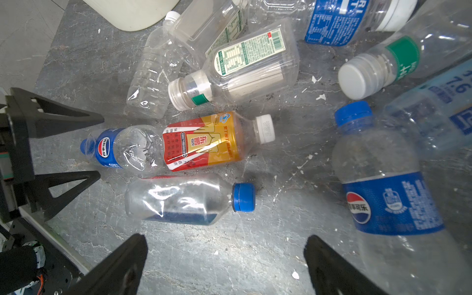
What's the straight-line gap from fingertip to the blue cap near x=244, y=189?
roughly 9.1 centimetres
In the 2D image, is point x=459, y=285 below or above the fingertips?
below
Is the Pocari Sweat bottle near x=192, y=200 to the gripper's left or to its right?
left
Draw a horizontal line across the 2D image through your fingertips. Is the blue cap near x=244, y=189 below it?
no
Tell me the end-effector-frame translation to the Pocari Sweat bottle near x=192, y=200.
3.5 centimetres left, 4.1 centimetres down and 7.5 centimetres forward
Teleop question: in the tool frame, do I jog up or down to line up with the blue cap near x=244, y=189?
down
